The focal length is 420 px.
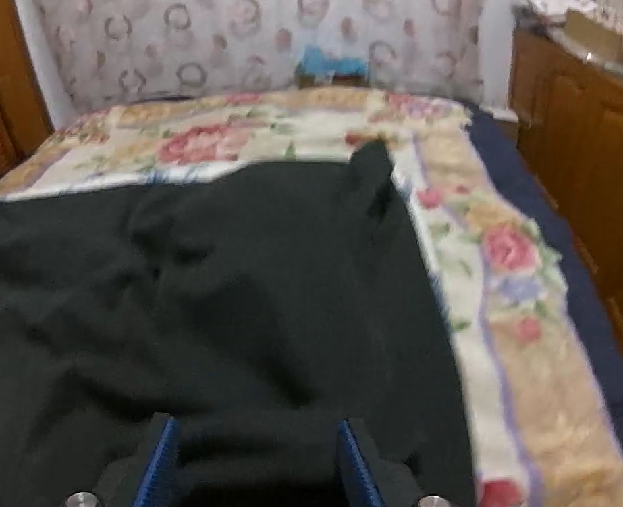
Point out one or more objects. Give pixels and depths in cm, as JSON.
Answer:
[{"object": "floral bedspread", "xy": [523, 307], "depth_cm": 57.3}]

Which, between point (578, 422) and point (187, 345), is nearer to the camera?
point (187, 345)

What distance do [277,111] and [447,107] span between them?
21.43 inches

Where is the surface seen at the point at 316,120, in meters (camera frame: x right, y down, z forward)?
(0.021, -0.380, 1.152)

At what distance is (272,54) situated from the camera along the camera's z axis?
6.084 feet

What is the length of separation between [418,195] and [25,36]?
2.197m

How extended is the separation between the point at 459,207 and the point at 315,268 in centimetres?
66.9

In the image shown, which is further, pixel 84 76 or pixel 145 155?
pixel 84 76

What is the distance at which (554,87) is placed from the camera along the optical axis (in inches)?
55.05

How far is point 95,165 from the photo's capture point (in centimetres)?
103.2

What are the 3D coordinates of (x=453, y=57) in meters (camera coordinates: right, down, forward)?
(0.694, -0.948, 1.754)

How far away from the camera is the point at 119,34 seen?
174.3cm

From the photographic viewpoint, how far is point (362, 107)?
1.219 m

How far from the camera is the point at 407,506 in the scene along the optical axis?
71 mm

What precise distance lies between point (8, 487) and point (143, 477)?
0.388 feet

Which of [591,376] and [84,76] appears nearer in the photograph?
[591,376]

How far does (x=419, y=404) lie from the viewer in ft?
0.510

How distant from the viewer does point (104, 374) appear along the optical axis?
16.4cm
